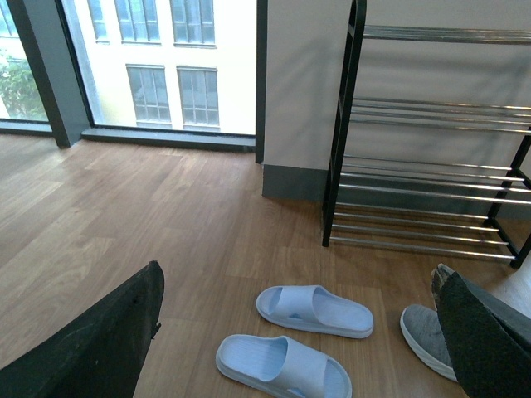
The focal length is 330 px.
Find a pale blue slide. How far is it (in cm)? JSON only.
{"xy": [279, 366], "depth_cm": 54.7}
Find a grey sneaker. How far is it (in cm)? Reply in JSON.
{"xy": [419, 321], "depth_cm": 63.5}
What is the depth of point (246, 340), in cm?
58.3
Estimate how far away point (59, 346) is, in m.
0.065
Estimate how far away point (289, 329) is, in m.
0.647
